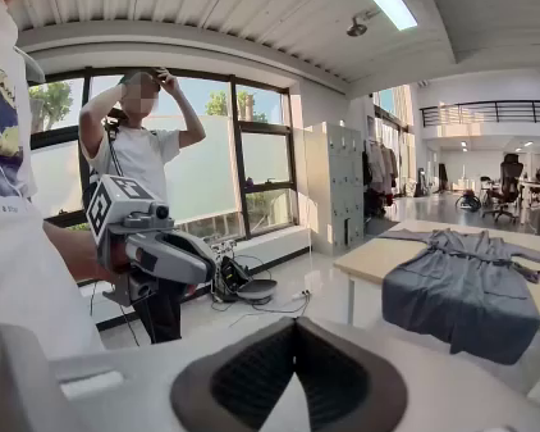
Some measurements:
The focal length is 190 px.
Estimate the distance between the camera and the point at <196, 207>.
7.6 ft
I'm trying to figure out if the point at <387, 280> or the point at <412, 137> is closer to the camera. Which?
The point at <387, 280>
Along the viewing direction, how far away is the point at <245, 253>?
7.7 ft
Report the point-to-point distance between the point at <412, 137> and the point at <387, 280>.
24.4 ft
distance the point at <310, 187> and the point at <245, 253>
4.3 ft
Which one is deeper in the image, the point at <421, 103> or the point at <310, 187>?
The point at <421, 103>
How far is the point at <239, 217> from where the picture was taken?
8.5 ft
